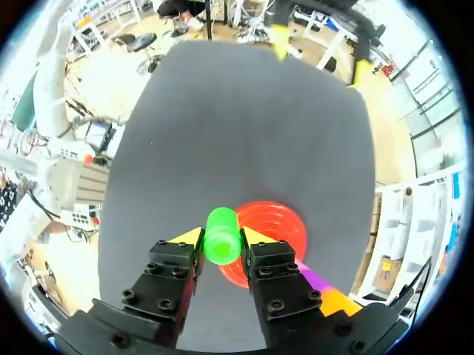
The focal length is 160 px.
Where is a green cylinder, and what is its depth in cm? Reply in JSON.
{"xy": [220, 235], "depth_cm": 9.0}
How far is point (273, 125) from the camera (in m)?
0.305
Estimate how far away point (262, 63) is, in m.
0.342
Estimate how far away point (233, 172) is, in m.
0.287
